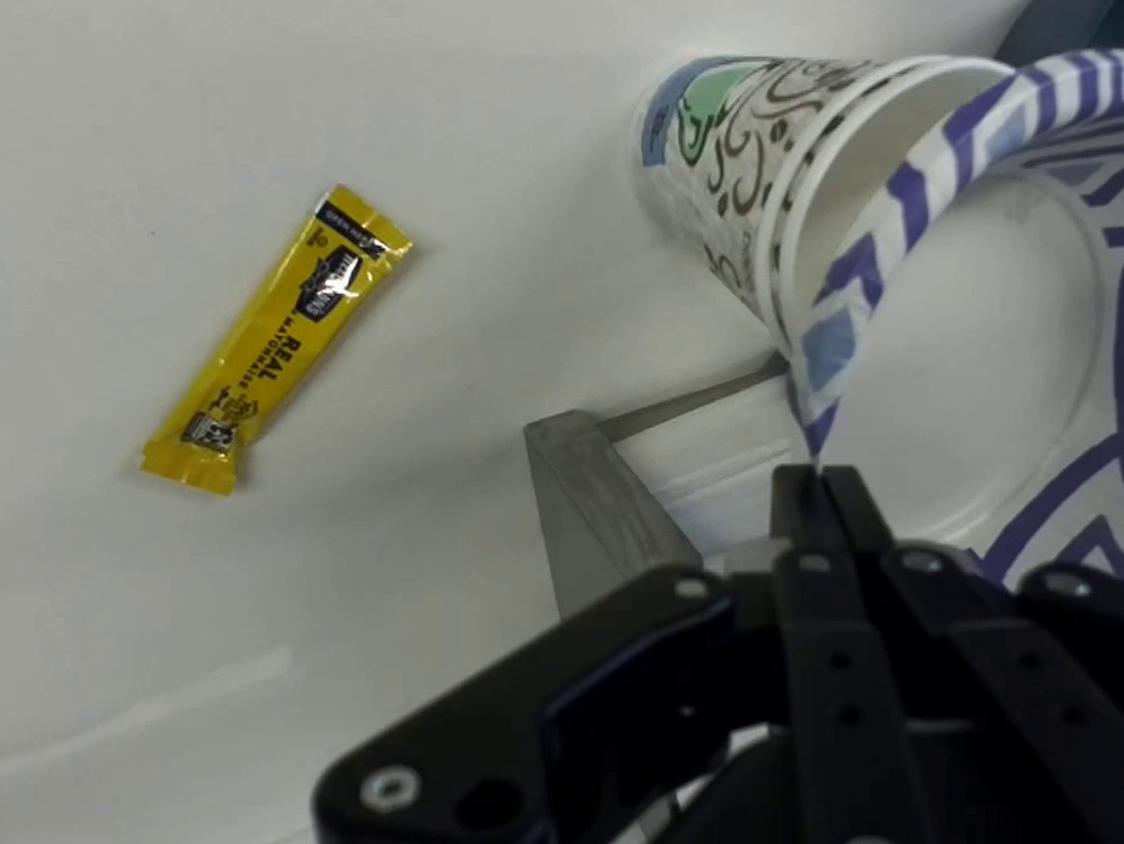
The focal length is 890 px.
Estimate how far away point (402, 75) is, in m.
0.265
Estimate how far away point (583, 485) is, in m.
0.313
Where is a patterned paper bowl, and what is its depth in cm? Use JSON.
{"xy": [1100, 141], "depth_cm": 19.0}
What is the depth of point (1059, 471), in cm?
25.0
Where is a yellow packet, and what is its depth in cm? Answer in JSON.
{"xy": [350, 247], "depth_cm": 27.9}
